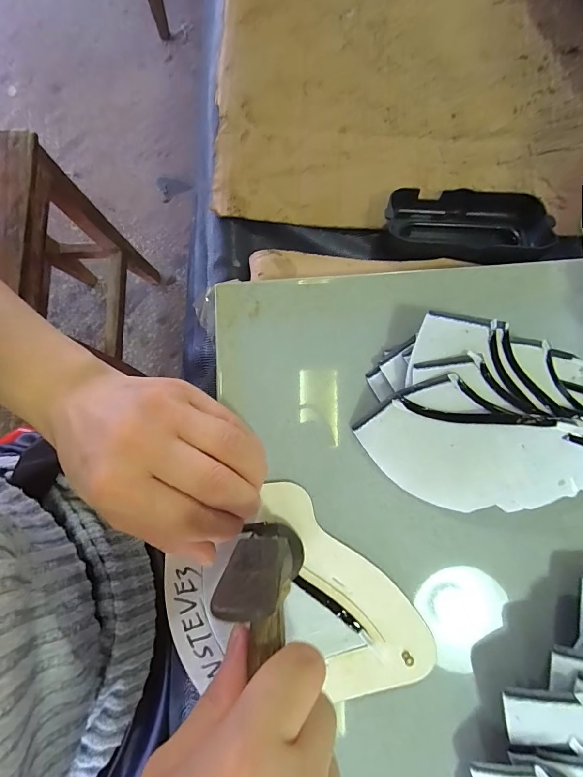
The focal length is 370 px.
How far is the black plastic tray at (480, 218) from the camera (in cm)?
26.7
